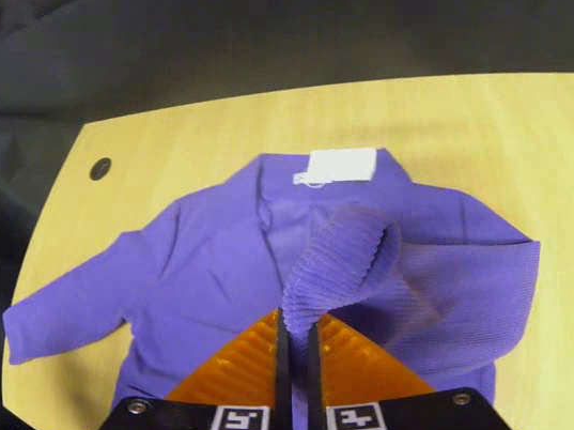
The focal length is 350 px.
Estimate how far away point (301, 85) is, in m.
0.55
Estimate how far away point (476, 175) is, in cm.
39.0
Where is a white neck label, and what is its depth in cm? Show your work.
Location: (337, 165)
Endpoints: (306, 168), (377, 165)
Size in the image = √((377 - 306)² + (168 - 165)²) = 71 px
Physical size ≈ 9.2 cm
Depth = focal length · physical size / size in the image = 350 · 9.2 / 71 = 45.4 cm
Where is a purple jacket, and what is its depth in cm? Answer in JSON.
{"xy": [231, 261], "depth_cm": 39.2}
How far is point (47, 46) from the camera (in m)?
0.41
